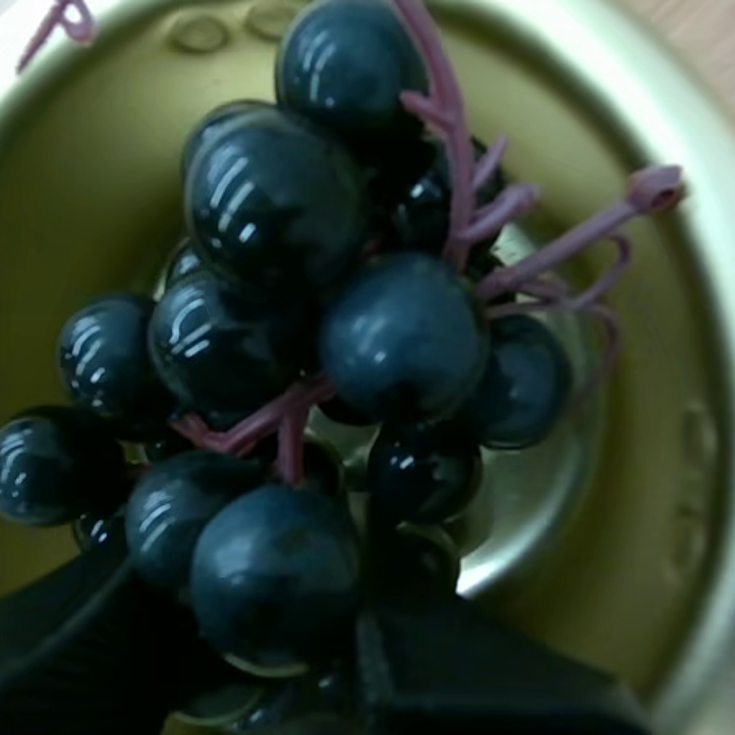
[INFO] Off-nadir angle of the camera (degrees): 16
